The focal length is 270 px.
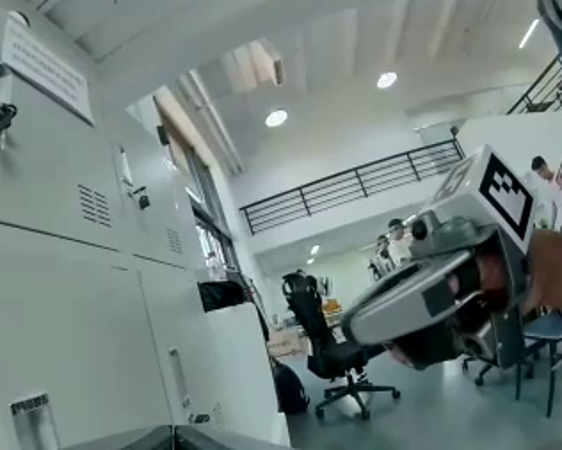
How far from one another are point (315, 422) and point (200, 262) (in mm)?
1984

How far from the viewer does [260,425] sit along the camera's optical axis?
0.799 m

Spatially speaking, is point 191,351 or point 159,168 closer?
point 191,351

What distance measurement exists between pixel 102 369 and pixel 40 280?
0.140 meters

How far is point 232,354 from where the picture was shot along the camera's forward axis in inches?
31.70

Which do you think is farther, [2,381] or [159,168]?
[159,168]

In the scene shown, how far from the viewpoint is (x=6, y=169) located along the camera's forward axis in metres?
0.211

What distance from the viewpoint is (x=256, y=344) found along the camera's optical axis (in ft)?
3.640

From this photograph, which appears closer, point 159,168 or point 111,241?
point 111,241

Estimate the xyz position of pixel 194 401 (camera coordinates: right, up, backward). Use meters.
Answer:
(-0.151, -0.352, -0.445)

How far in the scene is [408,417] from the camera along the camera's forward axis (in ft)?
6.008

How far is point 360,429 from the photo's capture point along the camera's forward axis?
1769 millimetres

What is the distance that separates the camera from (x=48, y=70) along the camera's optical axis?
37.0cm

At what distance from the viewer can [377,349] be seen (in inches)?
86.43

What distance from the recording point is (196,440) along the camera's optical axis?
77 mm

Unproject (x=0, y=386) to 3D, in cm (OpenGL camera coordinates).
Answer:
(-22.5, -12.9, -11.2)

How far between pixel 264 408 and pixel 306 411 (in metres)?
1.646

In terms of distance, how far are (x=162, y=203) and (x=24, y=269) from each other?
52.1cm

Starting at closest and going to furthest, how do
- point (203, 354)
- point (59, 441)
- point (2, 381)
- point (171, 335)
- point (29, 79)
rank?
point (2, 381), point (59, 441), point (29, 79), point (171, 335), point (203, 354)

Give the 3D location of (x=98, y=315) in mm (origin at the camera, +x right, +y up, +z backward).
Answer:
(-234, -114, -281)

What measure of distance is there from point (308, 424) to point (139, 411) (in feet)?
7.302

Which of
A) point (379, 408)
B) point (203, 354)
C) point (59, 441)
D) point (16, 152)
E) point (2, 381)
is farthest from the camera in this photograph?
point (379, 408)

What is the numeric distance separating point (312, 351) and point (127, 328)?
2.184m
